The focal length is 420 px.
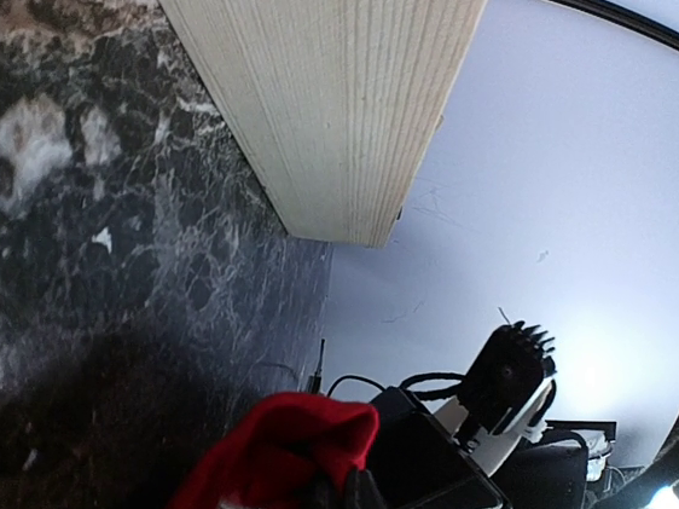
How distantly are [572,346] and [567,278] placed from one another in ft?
0.480

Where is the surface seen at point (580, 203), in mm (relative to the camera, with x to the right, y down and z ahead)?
(455, -98, 692)

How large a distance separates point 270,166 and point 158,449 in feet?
0.299

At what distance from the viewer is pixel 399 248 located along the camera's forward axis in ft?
2.412

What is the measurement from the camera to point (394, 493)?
18.1 centimetres

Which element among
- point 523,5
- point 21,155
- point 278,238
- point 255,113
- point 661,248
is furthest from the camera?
point 661,248

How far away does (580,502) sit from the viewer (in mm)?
203

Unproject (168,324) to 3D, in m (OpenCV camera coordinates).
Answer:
(-0.039, 0.016, 0.089)

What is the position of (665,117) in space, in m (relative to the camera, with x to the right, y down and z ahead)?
(0.668, -0.285, 0.640)

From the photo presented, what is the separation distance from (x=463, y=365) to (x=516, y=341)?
63.7 cm

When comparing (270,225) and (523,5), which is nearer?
(270,225)

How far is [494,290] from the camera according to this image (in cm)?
73.6

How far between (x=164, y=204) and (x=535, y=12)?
2.691ft

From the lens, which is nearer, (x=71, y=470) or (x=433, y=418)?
(x=71, y=470)

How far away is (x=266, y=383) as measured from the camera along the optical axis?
0.730 ft

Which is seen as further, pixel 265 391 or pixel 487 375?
pixel 265 391

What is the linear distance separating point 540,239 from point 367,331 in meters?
0.369

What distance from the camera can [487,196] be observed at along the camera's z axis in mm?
706

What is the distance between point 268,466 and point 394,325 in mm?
695

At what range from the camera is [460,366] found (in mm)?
767

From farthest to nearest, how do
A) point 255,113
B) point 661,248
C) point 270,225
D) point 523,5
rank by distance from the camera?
point 661,248 → point 523,5 → point 270,225 → point 255,113

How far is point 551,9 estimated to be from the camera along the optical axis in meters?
0.629

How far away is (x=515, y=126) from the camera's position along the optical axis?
2.223 feet
